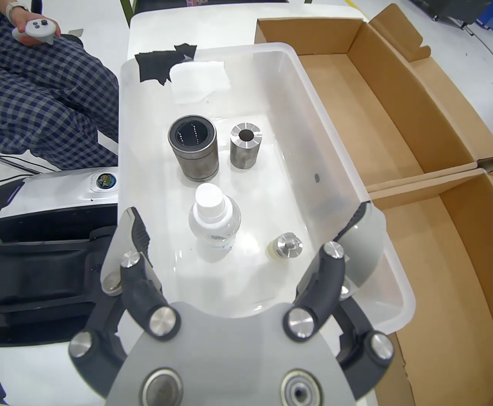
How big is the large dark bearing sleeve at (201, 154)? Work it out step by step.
Actual size ≈ 7.7 cm
Opposite edges: (183, 116), (211, 176)
Size in the image = √((211 - 183)² + (176 - 116)²) = 66 px
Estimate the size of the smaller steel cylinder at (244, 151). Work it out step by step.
Actual size ≈ 6.0 cm
Opposite edges: (243, 169), (247, 122)
Size in the image = √((247 - 243)² + (169 - 122)²) = 47 px
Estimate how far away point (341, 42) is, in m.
0.34
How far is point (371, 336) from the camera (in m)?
0.06
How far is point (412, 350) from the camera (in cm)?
17.9
